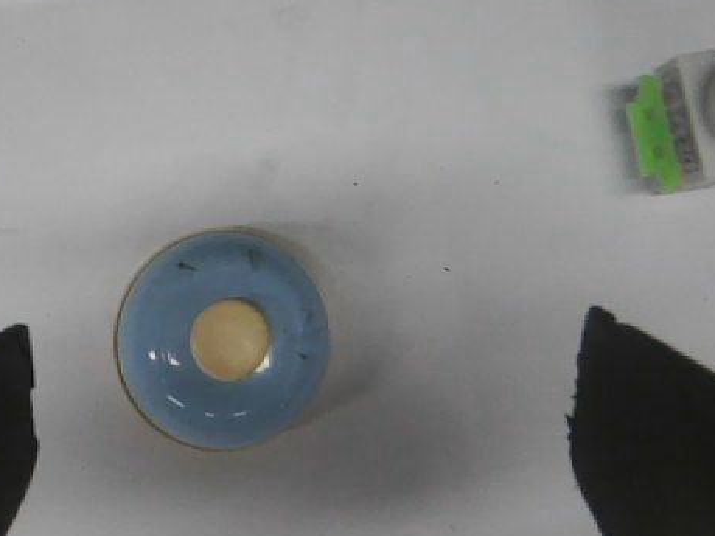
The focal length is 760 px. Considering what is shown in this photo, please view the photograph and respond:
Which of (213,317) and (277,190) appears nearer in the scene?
(213,317)

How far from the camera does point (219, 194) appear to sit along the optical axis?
0.239m

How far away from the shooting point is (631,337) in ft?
0.308

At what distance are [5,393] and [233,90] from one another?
0.548 ft

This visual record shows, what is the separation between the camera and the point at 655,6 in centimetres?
27.4

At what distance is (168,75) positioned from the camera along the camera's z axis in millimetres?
238

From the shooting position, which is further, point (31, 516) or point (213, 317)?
point (31, 516)

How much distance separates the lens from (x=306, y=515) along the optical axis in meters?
0.238

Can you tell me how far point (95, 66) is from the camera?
233 millimetres

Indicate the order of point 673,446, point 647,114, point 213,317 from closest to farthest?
point 673,446
point 213,317
point 647,114

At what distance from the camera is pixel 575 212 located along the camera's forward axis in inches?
10.34

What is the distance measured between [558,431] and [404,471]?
5.2 centimetres

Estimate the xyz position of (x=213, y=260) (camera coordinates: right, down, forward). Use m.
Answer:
(-0.039, -0.002, 0.205)

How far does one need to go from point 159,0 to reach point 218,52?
2.5 centimetres

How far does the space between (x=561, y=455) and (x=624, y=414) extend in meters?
0.171

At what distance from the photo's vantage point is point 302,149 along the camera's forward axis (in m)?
0.245

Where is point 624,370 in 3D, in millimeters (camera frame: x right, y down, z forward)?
(31, 12, 94)

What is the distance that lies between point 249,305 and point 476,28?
0.428 feet

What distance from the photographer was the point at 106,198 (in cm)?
23.2

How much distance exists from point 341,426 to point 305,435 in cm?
1.1

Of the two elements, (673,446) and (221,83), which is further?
(221,83)

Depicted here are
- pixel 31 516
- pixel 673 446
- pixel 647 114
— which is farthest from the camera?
pixel 647 114

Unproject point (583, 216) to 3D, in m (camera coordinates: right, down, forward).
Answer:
(0.076, -0.018, 0.263)
